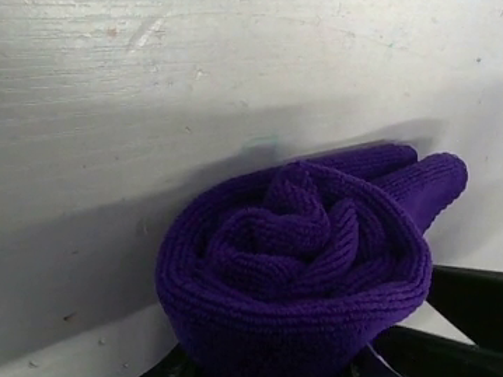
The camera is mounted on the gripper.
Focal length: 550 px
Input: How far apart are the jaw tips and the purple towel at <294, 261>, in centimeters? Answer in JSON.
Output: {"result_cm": 3}
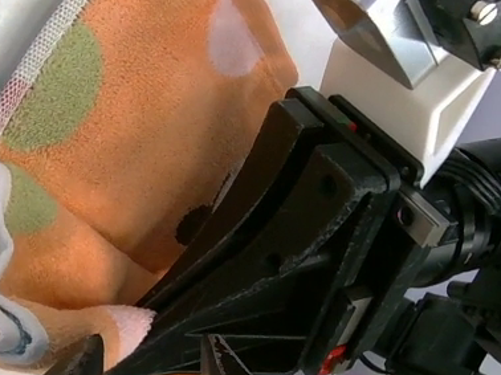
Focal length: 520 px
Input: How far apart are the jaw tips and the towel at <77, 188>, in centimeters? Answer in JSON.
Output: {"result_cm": 7}
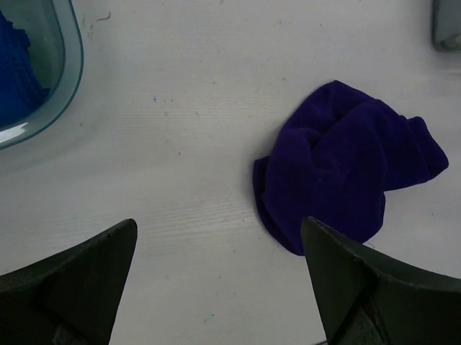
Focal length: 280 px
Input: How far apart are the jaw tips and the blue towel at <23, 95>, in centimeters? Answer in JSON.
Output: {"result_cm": 19}
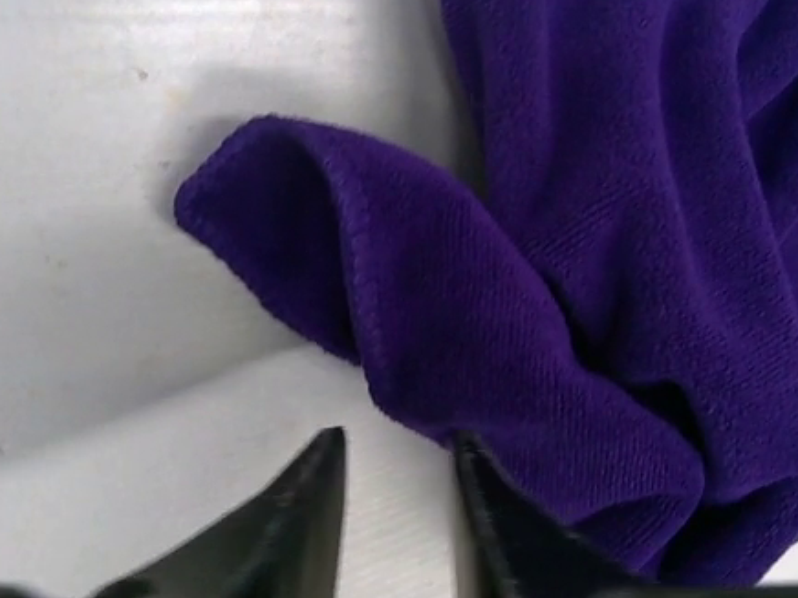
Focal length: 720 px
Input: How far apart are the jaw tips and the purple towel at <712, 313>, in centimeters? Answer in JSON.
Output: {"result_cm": 7}
